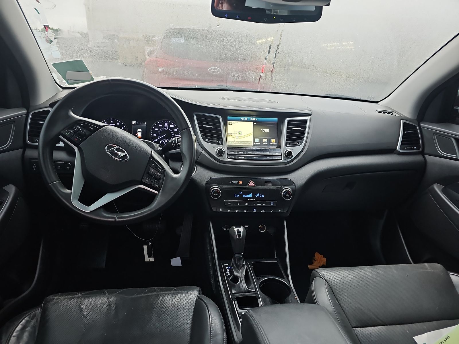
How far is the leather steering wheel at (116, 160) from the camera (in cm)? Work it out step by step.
Opposite edges: (37, 151), (195, 151)
True size ≈ 41.1 cm
Size in the image = 195 - 37 = 158 px
Focal length ≈ 300 px
Distance = focal length * true size / size in the image = 300 * 41.1 / 158 = 78.0 cm
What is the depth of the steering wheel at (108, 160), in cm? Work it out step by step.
Opposite edges: (38, 151), (196, 151)
True size ≈ 41.1 cm
Size in the image = 196 - 38 = 158 px
Distance = focal length * true size / size in the image = 300 * 41.1 / 158 = 78.0 cm
